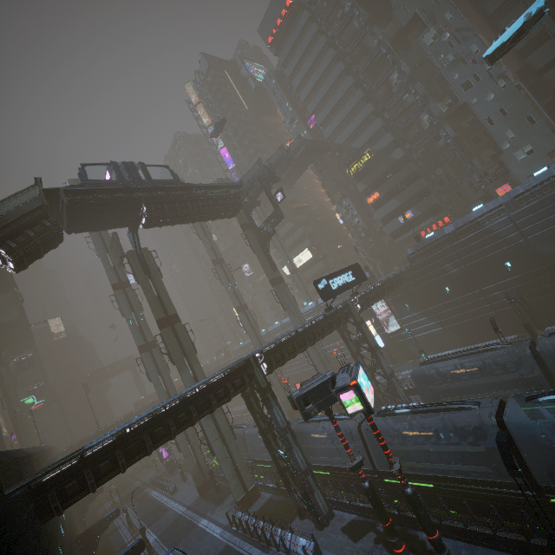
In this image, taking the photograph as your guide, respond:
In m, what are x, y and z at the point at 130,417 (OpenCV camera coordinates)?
(-31.72, 30.22, 59.88)

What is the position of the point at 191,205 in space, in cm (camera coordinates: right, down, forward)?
(-918, -771, 2953)

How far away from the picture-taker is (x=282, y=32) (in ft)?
171

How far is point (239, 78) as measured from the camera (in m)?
70.3

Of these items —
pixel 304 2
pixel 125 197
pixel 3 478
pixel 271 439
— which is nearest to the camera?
pixel 3 478

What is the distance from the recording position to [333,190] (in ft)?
178

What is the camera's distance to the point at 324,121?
51000 mm

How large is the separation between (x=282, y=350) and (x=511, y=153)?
132ft

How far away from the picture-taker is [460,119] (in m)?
42.9

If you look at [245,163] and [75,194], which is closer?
[75,194]

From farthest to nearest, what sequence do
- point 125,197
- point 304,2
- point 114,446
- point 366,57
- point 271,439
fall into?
point 304,2
point 366,57
point 125,197
point 271,439
point 114,446

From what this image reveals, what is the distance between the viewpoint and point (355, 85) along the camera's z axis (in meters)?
46.1

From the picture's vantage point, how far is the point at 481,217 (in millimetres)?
30719

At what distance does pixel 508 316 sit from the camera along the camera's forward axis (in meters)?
30.9

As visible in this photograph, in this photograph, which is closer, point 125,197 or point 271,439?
point 271,439

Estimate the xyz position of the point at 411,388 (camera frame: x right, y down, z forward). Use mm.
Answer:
(14288, 11791, 29594)

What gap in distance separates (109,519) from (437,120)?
61.1 meters

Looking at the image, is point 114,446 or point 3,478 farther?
point 3,478

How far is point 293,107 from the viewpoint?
56.3 m

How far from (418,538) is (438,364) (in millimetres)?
23121

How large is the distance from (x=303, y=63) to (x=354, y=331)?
49.3 metres

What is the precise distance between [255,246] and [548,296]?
32.9 metres

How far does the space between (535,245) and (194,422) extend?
115 feet
